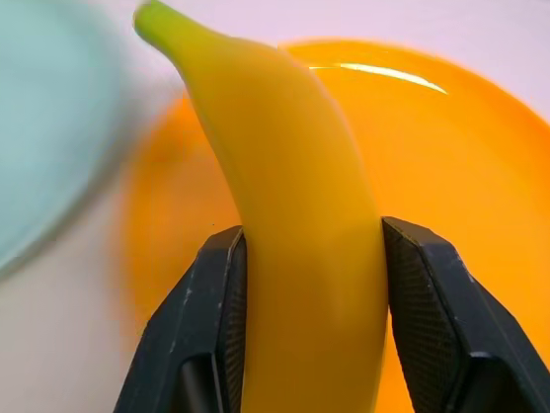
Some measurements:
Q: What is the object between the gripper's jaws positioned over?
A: An orange plate
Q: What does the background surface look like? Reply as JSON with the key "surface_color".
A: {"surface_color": "whitish"}
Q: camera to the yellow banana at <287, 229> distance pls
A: about 87 mm
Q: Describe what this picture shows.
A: A gripper with two dark jaws holds a yellow banana with a greenish tip above a round orange plate, with part of a pale blue-green round item at the left.
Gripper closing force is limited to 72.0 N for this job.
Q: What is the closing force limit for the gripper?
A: The closing force limit is 72.0 N.
